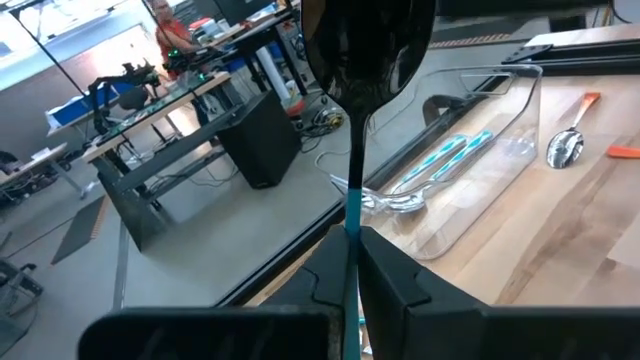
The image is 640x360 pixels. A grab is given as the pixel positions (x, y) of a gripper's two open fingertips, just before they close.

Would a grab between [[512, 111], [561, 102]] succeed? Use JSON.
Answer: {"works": true}

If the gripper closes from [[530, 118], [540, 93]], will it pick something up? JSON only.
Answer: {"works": false, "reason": "slips"}

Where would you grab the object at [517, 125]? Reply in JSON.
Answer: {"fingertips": [[508, 107], [565, 103]]}

